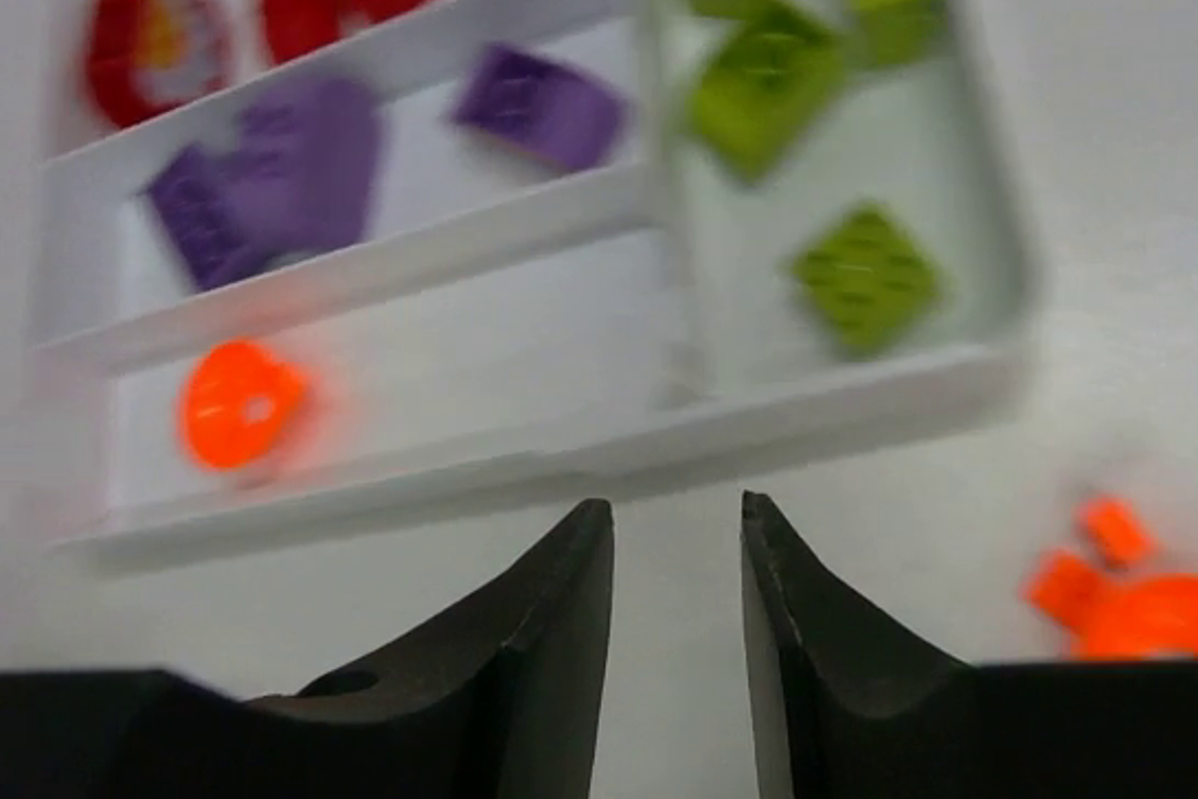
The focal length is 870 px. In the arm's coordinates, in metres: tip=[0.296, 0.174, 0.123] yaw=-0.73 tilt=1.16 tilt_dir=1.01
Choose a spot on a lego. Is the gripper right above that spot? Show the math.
Lego: pixel (865, 275)
Where the gripper would land: (825, 558)
Gap right in the picture ≈ 0.020 m
Gap up in the picture ≈ 0.073 m
Picture right, in the arm's axes = (cos(yaw), sin(yaw)) = (cos(-0.73), sin(-0.73)) = (0.745, -0.667)
Picture up, in the arm's axes = (-sin(yaw), cos(yaw)) = (0.667, 0.745)
Move = gap right × picture right + gap up × picture up = 0.020 × (0.745, -0.667) + 0.073 × (0.667, 0.745) = (0.064, 0.041) m
Target = tip + move = (0.296, 0.174) + (0.064, 0.041) = (0.360, 0.215) m
Length of the move = √(0.064² + 0.041²) = 0.076 m
Lined up (within 0.02 m)? 0.076 ≥ 0.02, so no
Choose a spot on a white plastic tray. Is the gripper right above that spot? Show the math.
White plastic tray: pixel (523, 325)
Where the gripper would land: (825, 558)
Gap right in the picture ≈ -0.097 m
Gap up in the picture ≈ 0.080 m
Picture right, in the arm's axes = (cos(yaw), sin(yaw)) = (cos(-0.73), sin(-0.73)) = (0.745, -0.667)
Picture up, in the arm's axes = (-sin(yaw), cos(yaw)) = (0.667, 0.745)
Move = gap right × picture right + gap up × picture up = -0.097 × (0.745, -0.667) + 0.080 × (0.667, 0.745) = (-0.019, 0.124) m
Target = tip + move = (0.296, 0.174) + (-0.019, 0.124) = (0.277, 0.298) m
Length of the move = √((-0.019)² + 0.124²) = 0.125 m
Lined up (within 0.02 m)? 0.125 ≥ 0.02, so no
